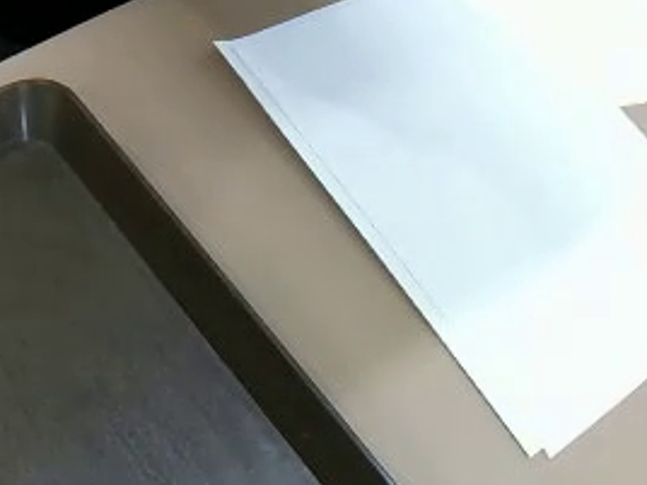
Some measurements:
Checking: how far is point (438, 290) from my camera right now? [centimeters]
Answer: roughly 46.6 centimeters
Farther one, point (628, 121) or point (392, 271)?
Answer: point (628, 121)
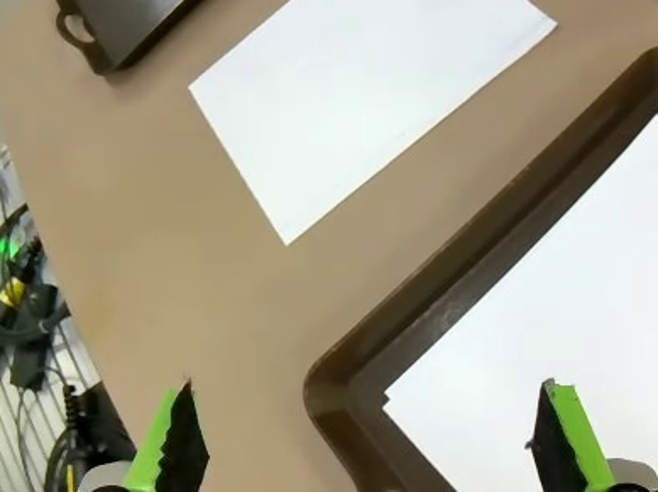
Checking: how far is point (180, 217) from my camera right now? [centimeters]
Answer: roughly 56.4 centimeters
